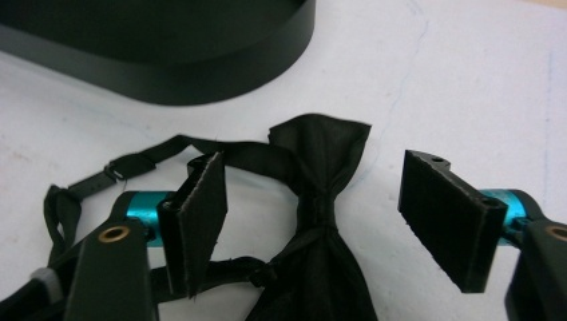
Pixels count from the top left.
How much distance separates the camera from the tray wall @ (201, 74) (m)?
0.138 m
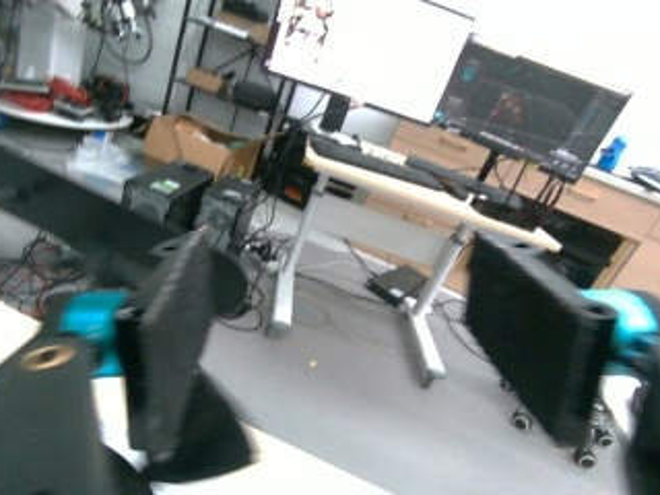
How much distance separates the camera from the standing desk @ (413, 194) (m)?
1.271 m
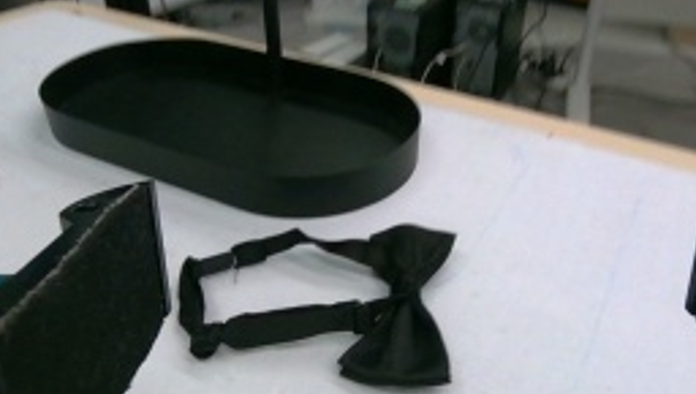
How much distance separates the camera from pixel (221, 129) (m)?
0.438 m
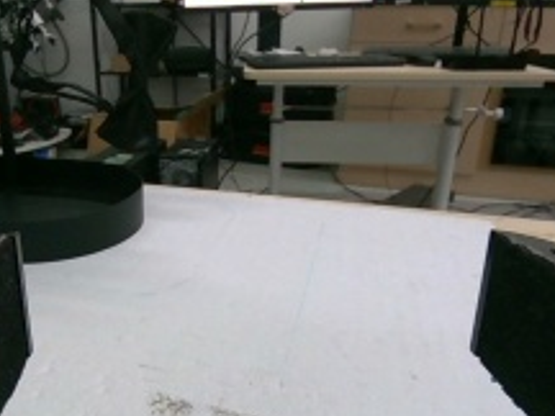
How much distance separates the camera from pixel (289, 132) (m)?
1.946 m
